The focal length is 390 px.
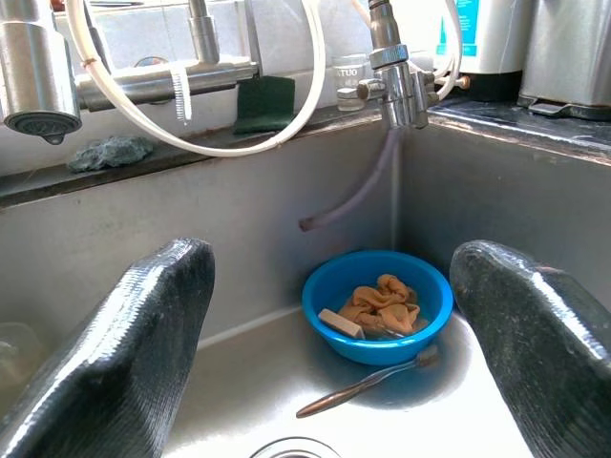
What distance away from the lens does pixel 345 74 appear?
43.0cm

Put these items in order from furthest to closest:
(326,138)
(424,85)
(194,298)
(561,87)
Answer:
(326,138) > (561,87) > (424,85) > (194,298)

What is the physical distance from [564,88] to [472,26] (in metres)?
0.122

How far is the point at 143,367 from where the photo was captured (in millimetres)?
60

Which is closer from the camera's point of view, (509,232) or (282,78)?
(509,232)

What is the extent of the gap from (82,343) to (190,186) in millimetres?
335

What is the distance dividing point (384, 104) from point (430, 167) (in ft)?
0.596

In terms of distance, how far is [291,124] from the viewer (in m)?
0.392

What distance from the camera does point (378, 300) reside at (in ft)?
1.514

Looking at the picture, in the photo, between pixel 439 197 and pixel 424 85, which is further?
pixel 439 197

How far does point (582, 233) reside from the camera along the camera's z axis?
292mm

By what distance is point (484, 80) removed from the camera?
41.6cm

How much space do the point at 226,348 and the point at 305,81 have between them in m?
0.330

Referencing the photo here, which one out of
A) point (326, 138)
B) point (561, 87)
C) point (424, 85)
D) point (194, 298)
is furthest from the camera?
point (326, 138)

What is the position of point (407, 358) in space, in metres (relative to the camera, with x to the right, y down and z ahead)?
(0.102, 0.137, 0.395)

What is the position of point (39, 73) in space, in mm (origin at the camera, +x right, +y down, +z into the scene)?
(-96, -55, 133)

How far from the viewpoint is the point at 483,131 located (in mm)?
350

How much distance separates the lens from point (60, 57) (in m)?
0.138

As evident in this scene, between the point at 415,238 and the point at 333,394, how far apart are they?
0.215 m

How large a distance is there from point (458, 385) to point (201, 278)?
1.225ft

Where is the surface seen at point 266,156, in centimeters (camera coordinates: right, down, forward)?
(-4.5, -7.5, 39.9)

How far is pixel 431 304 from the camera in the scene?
441mm

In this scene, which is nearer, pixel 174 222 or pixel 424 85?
pixel 424 85
